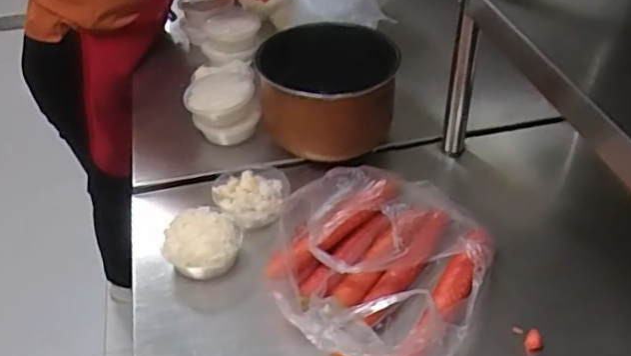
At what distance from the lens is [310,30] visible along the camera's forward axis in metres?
1.03

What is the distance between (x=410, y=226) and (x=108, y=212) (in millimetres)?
947

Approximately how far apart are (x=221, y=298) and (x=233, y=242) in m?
0.07

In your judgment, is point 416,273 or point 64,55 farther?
point 64,55

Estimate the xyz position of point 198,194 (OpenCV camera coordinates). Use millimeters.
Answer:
(-184, 26, 990)

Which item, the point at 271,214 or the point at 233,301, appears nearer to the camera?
the point at 233,301

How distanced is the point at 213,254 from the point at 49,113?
769mm

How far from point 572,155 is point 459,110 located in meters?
0.29

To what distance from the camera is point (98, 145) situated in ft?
4.45

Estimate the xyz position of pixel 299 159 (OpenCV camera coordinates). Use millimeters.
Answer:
(-27, -30, 1034)

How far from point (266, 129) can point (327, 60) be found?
15.3 cm

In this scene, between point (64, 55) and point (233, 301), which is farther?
point (64, 55)

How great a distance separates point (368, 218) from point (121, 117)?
651 mm

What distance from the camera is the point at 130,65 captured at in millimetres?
1251

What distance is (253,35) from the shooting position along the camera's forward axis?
119.1cm

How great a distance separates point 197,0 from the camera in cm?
129.6

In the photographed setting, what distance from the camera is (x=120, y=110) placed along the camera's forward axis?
1.27 meters

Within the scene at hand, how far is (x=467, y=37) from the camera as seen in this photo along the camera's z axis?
0.93m

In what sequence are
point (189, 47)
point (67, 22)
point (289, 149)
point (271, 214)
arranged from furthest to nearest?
point (189, 47) → point (67, 22) → point (289, 149) → point (271, 214)

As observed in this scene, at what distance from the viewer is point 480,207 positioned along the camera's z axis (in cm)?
102.6

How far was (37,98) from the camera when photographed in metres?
1.39

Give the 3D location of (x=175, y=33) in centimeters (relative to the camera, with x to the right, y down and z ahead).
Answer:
(-30.3, -31.2, 136.4)

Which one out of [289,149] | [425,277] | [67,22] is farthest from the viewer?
[67,22]
